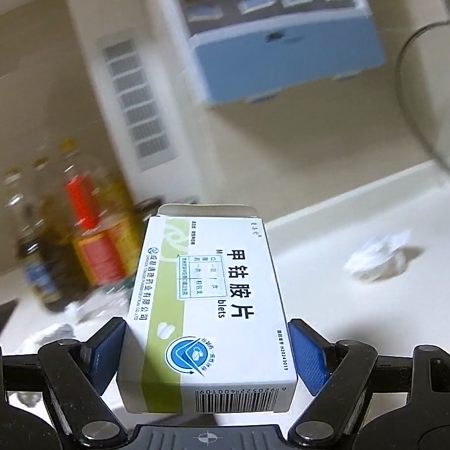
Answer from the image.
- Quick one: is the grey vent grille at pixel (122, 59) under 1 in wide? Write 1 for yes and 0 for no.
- 0
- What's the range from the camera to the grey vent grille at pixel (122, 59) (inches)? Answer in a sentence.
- The grey vent grille at pixel (122, 59) has a depth from the camera of 26.9 in.
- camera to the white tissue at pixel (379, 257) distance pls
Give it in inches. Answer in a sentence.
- The distance between the lens and the white tissue at pixel (379, 257) is 16.1 in.
